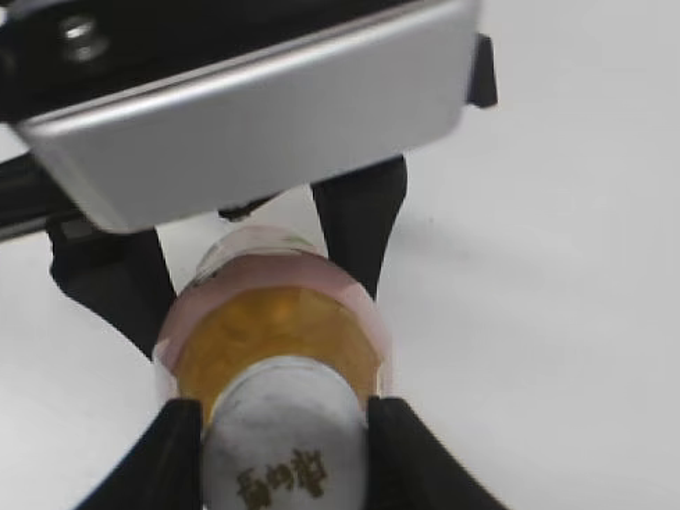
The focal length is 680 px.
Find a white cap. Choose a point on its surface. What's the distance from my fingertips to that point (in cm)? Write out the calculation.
Where the fingertips would meet: pixel (287, 451), depth ≈ 12.1 cm
White cap: pixel (285, 448), depth ≈ 10.3 cm
Forward = object depth − fingertip depth = 10.3 − 12.1 = -1.8 cm
Right of the fingertips ≈ 0.0 cm
Down from the fingertips ≈ -0.4 cm
Straight-line distance = √(forward² + right² + down²) = √((-1.8)² + 0.0² + (-0.4)²) = 1.8 cm
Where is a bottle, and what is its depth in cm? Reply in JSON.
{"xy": [285, 499], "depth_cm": 10.5}
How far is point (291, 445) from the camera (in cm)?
10.3
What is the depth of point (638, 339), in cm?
38.1
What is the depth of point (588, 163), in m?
0.397
